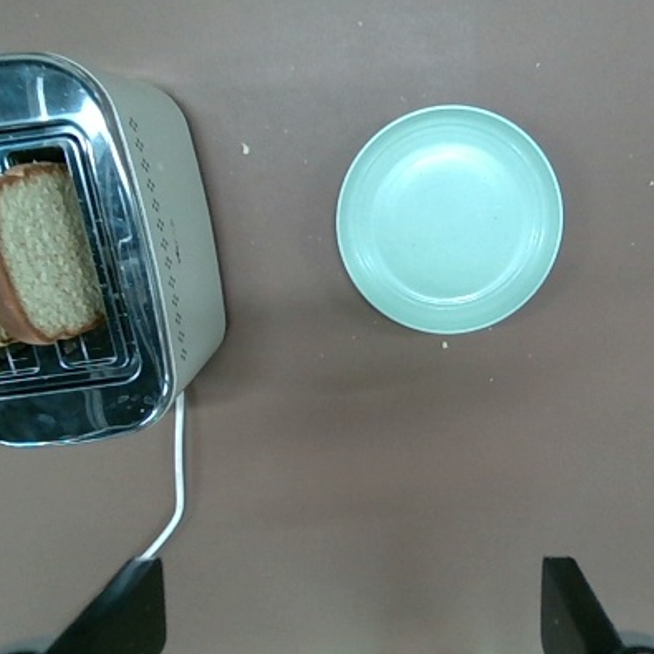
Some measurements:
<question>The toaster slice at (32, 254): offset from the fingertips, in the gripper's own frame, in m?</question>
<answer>Left: 0.206 meters, up: 0.087 meters, forward: 0.222 meters.</answer>
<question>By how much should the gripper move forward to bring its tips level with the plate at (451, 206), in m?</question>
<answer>0.424 meters.</answer>
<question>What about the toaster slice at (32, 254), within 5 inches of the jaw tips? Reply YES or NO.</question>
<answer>NO.</answer>
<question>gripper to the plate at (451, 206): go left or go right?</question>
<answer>Right.</answer>
